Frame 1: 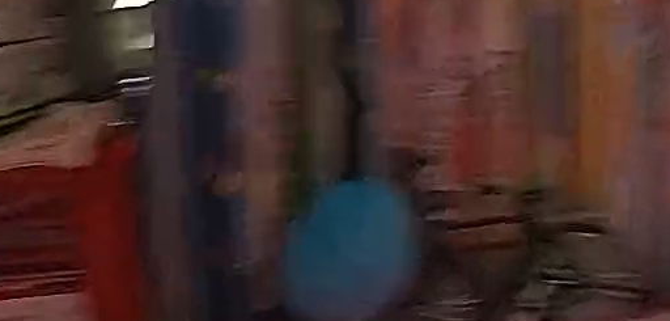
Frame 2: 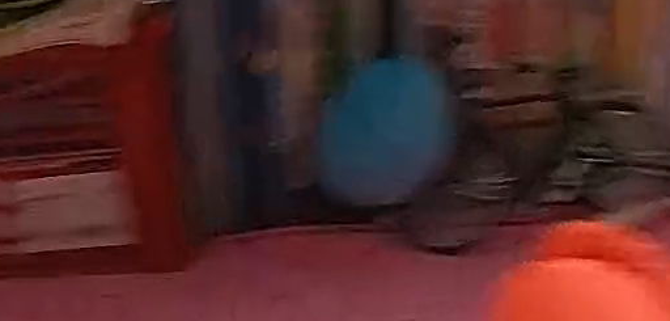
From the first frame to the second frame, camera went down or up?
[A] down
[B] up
A
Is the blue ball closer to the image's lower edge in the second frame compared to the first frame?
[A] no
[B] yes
A
